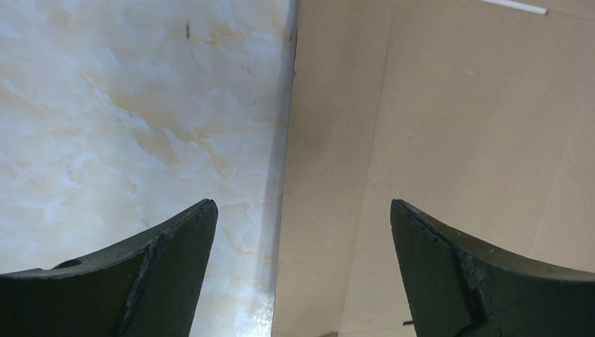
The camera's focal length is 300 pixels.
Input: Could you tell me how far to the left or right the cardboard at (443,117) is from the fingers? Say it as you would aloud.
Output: ten centimetres right
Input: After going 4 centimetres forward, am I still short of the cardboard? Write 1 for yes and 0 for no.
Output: 1
